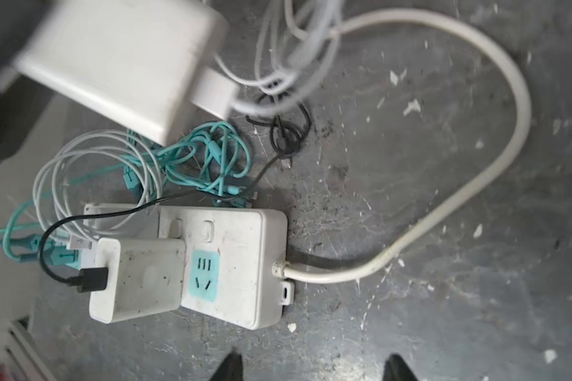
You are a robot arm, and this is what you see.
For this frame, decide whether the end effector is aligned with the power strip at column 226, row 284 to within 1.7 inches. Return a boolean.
false
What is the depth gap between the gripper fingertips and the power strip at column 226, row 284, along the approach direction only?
roughly 122 millimetres
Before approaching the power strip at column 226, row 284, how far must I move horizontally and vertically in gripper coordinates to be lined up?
left: 62 millimetres; down: 84 millimetres
